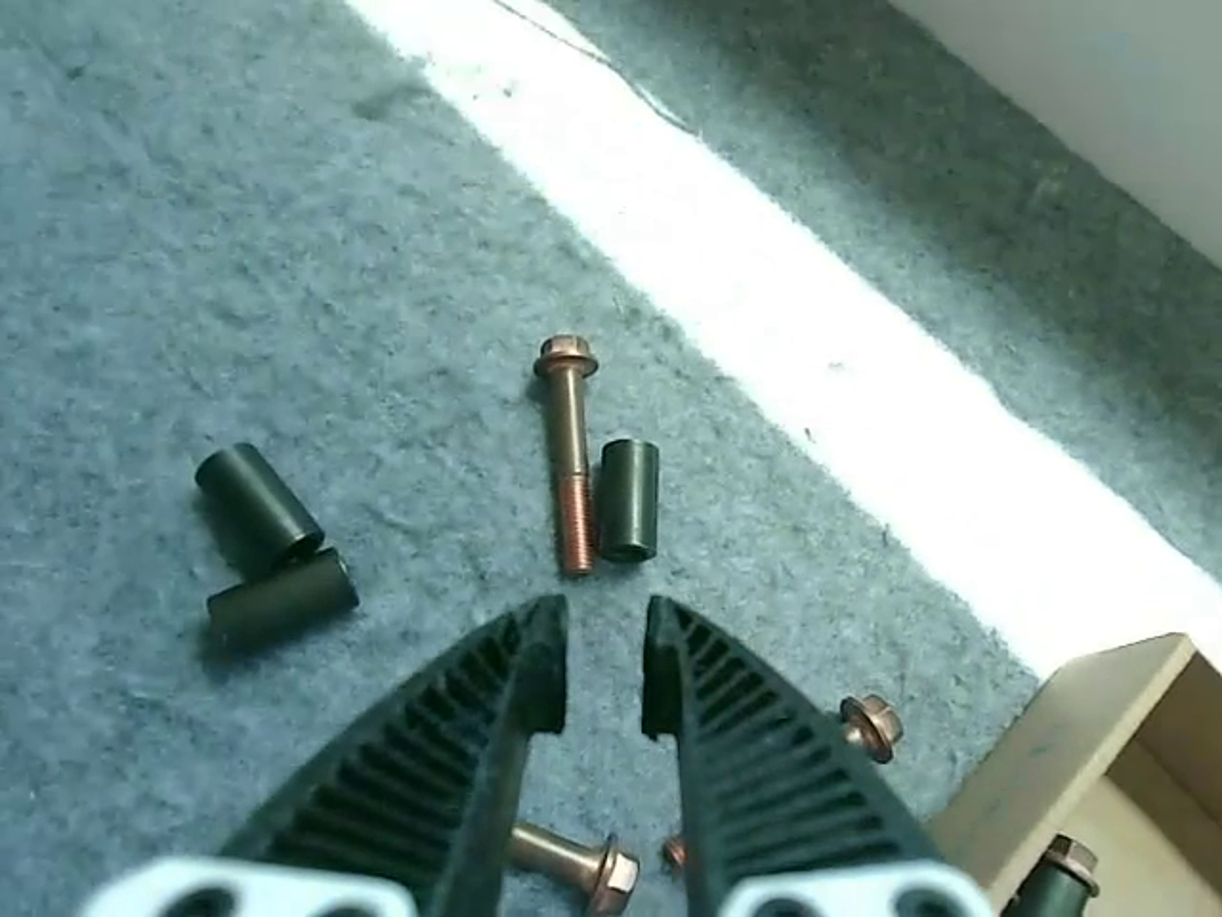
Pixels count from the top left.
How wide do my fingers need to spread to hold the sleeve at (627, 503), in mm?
about 19 mm
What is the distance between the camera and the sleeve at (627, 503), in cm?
about 25.3 cm
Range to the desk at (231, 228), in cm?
about 27.6 cm
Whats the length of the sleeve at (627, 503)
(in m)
about 0.036 m
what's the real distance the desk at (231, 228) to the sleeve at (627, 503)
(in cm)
about 15.5 cm
